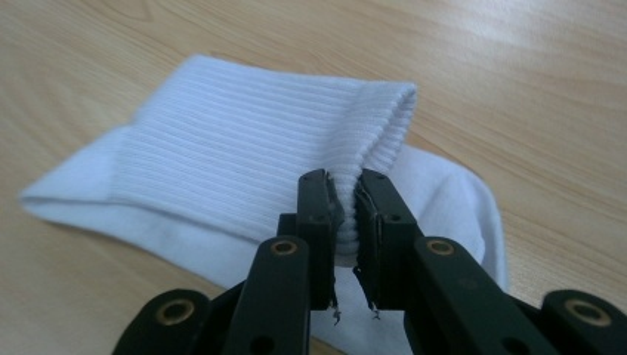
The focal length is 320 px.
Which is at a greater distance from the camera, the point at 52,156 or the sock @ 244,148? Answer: The point at 52,156
